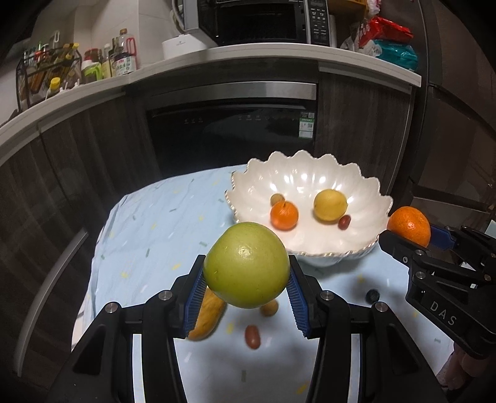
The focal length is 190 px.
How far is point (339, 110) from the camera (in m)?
0.449
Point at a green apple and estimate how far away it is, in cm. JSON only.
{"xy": [246, 265], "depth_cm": 8.4}
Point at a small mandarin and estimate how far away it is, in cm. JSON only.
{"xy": [284, 215], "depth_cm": 29.2}
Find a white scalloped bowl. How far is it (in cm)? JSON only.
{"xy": [260, 183], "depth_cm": 37.3}
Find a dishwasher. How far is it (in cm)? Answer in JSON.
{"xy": [232, 136], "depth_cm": 58.1}
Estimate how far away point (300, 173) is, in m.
0.397
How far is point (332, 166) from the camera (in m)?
0.374
